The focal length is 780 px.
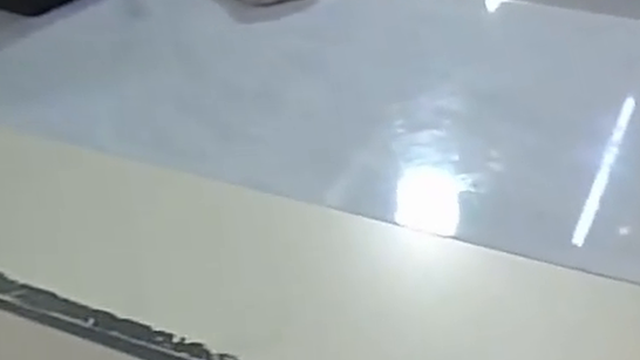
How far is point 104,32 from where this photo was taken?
855mm

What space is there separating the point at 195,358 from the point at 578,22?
50.9 cm

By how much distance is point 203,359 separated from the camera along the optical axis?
45.4 cm

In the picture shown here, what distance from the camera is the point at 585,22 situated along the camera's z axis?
746 mm

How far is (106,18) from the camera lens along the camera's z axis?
878 mm

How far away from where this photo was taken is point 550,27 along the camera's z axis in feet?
2.493

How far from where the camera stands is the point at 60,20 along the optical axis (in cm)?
89.2

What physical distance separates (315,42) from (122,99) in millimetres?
188

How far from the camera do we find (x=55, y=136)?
684 mm

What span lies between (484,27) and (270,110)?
9.49 inches

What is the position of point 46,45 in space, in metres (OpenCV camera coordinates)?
(-0.269, -0.137, 0.847)

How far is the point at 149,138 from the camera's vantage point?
67.6cm

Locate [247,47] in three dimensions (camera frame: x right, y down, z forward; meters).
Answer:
(-0.068, -0.130, 0.789)

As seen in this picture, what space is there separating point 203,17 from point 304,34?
0.379 feet

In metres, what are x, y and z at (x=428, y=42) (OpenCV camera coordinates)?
(0.110, -0.139, 0.781)

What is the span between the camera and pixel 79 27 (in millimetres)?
874
